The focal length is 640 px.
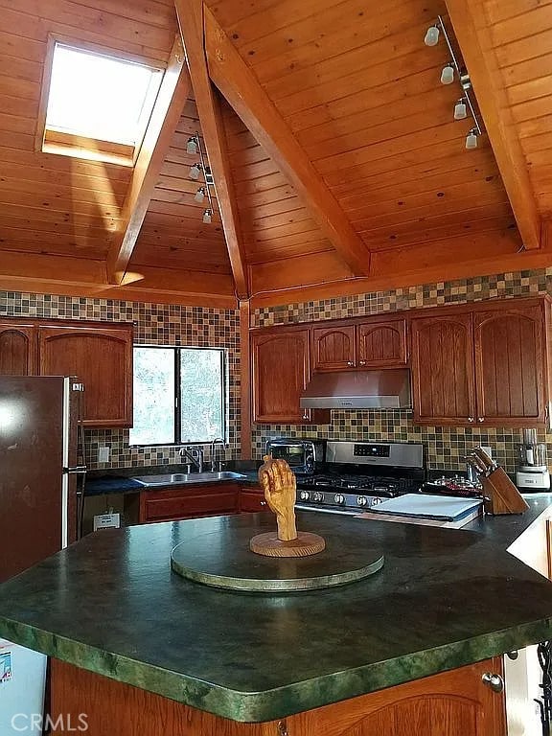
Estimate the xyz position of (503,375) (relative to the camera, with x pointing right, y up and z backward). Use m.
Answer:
(1.55, -0.05, -4.33)

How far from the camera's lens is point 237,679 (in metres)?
1.07

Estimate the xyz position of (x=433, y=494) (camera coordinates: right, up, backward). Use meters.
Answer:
(0.98, -0.78, -3.95)

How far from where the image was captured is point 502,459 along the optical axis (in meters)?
4.52

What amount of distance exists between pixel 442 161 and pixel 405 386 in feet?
5.32

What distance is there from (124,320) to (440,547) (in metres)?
4.03

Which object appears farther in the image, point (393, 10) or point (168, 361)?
point (168, 361)

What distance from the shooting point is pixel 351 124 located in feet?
13.3

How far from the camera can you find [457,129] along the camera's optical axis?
12.7 ft

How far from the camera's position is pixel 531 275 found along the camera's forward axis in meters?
4.38

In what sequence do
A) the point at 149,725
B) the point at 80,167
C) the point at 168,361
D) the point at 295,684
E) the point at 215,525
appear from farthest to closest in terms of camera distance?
1. the point at 168,361
2. the point at 80,167
3. the point at 215,525
4. the point at 149,725
5. the point at 295,684

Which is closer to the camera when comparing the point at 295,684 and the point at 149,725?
the point at 295,684

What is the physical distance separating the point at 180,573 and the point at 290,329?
159 inches

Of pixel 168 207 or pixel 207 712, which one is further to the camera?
pixel 168 207

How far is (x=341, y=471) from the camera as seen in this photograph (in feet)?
17.8

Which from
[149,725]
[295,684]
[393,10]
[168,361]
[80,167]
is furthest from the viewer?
[168,361]

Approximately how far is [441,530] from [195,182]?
3545 millimetres

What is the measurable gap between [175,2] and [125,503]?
3605mm

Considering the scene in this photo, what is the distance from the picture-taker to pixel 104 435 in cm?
536

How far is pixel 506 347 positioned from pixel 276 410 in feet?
6.97

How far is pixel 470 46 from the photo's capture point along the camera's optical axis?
312cm

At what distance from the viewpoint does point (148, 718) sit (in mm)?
1351

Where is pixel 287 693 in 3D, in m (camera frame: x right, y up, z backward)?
(0.02, -0.53, -1.05)
